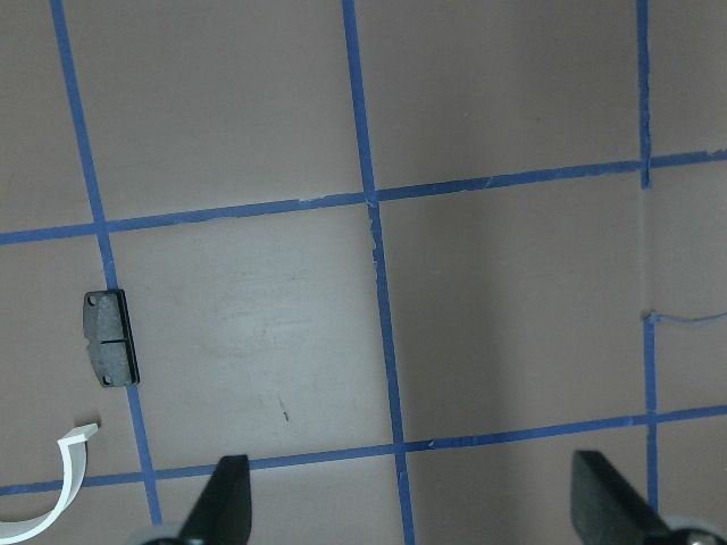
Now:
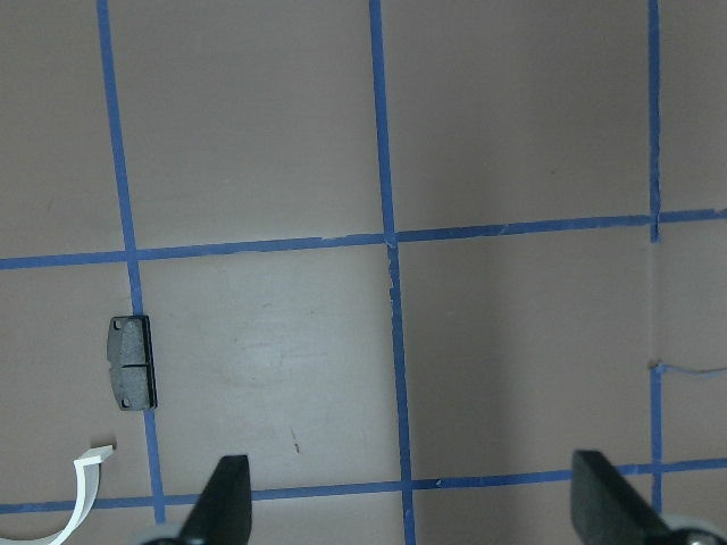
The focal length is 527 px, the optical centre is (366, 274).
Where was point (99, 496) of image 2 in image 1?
[87, 474]
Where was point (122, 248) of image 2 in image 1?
[90, 220]
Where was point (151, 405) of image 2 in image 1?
[133, 381]
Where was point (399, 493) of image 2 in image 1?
[391, 456]
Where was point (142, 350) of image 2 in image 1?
[119, 325]
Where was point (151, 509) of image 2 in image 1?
[142, 484]
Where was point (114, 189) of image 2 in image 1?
[77, 157]
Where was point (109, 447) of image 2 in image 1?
[93, 425]
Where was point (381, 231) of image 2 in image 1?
[360, 189]
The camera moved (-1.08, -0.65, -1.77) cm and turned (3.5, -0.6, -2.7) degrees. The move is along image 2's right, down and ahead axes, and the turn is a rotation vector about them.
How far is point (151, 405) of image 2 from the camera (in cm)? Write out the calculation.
In image 1: (133, 381)
Lens distortion: small
Without the rotation = (133, 381) rotated by (-3.5, 0.6, 2.7) degrees = (131, 403)
Parallax in x = 131 − 151 = -20 px
Pixels from centre = 131 − 366 = -235 px
Depth = (focal length × move right − pixels from centre × move ahead) / parallax = (527 × (-1.08) − (-235) × (-1.77)) / (-20) = (-569.16 − 415.95) / (-20) = -985.11 / (-20) = 49.3 cm
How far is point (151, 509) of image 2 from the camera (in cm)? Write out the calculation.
In image 1: (142, 484)
Lens distortion: small
Without the rotation = (142, 484) rotated by (-3.5, 0.6, 2.7) degrees = (132, 510)
Parallax in x = 132 − 151 = -19 px
Pixels from centre = 132 − 366 = -234 px
Depth = (focal length × move right − pixels from centre × move ahead) / parallax = (527 × (-1.08) − (-234) × (-1.77)) / (-19) = (-569.16 − 414.18) / (-19) = -983.34 / (-19) = 51.8 cm
